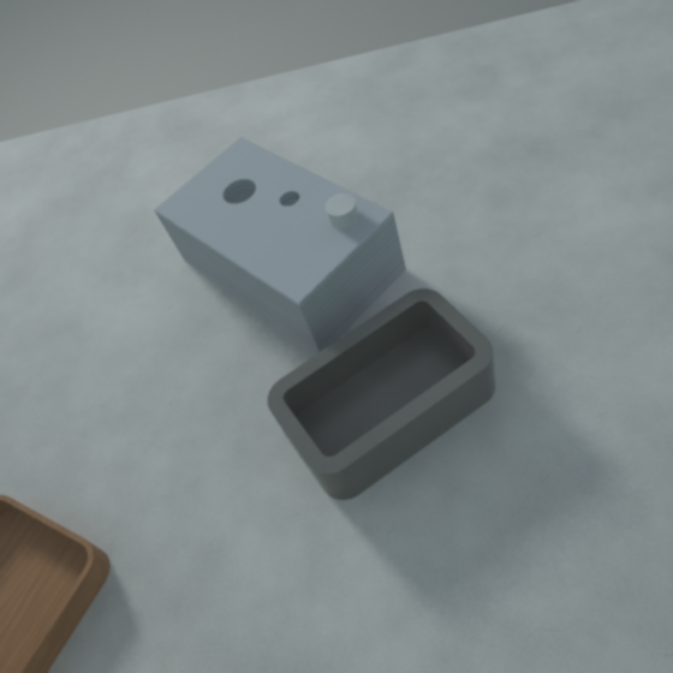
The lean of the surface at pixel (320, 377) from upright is 0°.
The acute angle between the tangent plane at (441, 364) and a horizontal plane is 0°.
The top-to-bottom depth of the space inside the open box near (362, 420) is 2.0 centimeters.
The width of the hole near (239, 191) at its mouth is 1.8 centimeters.
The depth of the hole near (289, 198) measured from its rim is 0.6 centimeters.
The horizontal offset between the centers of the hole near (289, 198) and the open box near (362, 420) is 10.5 centimeters.
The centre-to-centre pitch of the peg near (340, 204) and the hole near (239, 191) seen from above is 6.2 centimeters.
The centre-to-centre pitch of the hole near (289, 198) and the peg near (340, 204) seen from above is 3.3 centimeters.
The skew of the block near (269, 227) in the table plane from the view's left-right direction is 43°.
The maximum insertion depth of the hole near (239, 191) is 0.7 centimeters.
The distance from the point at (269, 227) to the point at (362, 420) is 10.3 centimeters.
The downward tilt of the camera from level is 53°.
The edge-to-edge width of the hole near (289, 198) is 1.0 centimeters.
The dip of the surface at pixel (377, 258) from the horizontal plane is 90°.
